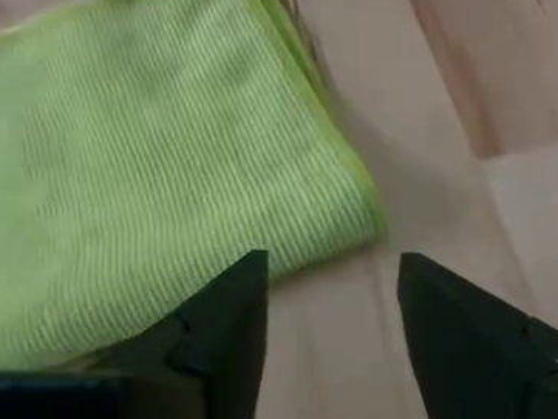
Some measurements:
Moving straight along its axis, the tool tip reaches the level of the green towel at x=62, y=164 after 2.8 in.
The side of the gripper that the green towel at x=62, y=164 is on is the left.
